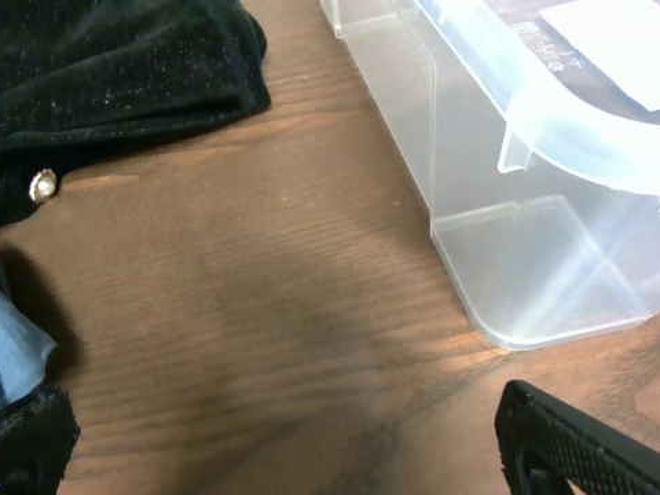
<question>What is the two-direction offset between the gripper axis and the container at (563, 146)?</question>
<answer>6.9 cm to the right and 4.8 cm up</answer>
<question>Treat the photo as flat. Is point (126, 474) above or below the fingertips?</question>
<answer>Below</answer>
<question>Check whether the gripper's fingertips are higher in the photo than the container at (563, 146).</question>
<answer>No</answer>
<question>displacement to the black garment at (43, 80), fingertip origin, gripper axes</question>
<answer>14.1 cm to the left, 4.5 cm up and 21.7 cm forward</answer>
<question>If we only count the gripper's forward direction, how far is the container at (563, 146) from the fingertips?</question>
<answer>Approximately 3.4 cm</answer>
